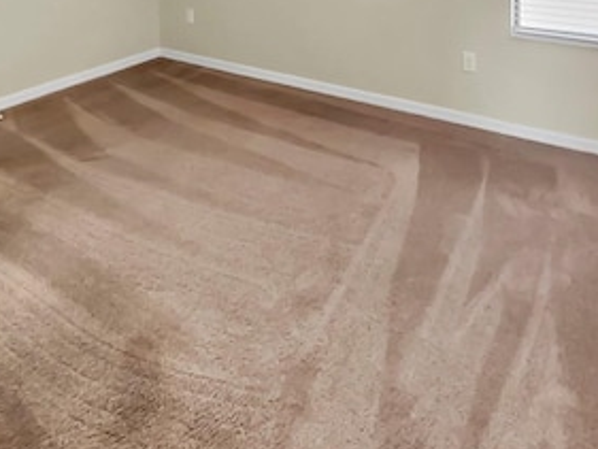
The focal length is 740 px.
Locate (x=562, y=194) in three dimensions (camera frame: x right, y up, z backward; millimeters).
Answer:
(1329, 152, -3675)

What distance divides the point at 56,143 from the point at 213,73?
1.85 metres

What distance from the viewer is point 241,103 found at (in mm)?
5270

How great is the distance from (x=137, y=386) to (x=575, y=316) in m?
1.50

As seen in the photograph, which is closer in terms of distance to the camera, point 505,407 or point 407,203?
point 505,407

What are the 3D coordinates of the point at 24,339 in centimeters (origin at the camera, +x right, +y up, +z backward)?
(-92, -38, -250)

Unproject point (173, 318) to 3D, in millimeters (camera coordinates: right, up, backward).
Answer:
(-440, -328, -2618)

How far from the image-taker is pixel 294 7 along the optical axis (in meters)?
5.47

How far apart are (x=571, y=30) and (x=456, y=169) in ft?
3.56

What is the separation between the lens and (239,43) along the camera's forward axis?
19.4 ft

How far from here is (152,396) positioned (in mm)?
2200

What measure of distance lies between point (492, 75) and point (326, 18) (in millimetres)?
1385

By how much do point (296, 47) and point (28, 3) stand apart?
1.94 metres

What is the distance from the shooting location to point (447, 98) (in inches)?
189

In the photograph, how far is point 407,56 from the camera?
4.93m

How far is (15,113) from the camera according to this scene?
5.12 m

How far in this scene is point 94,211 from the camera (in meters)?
3.53

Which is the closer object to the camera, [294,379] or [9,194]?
[294,379]

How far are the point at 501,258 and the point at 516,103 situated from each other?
1.80 m

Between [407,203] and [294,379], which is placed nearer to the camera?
[294,379]

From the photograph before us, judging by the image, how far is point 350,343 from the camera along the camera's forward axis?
2451mm

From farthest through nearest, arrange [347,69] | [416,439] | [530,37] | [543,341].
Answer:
[347,69], [530,37], [543,341], [416,439]

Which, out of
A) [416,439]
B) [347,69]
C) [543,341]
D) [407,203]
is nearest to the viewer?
[416,439]
